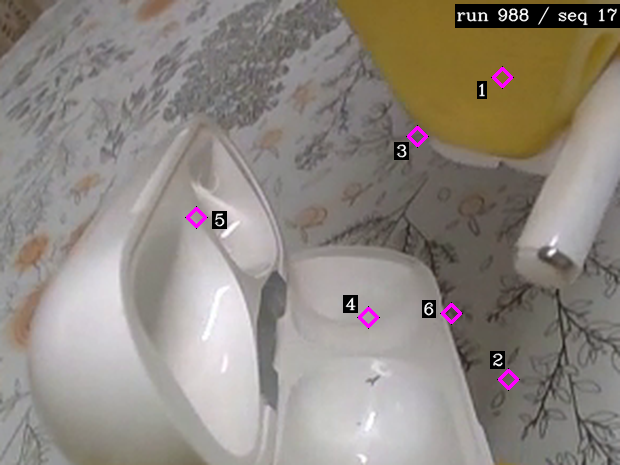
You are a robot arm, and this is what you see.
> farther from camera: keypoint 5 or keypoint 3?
keypoint 3
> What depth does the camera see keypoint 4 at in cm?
9.4
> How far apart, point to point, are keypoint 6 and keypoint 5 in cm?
17.6
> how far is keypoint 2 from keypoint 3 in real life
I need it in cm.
12.3
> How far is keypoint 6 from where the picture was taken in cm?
25.0
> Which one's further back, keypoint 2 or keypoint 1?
keypoint 2
